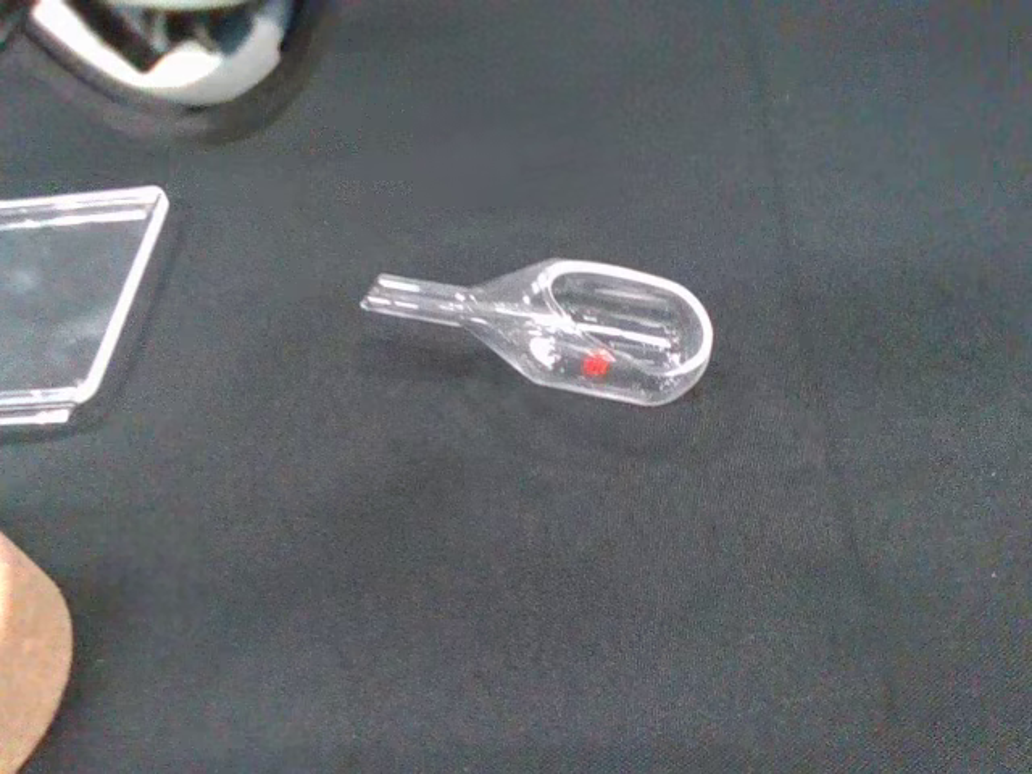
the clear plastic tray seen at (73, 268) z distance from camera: 35.0 centimeters
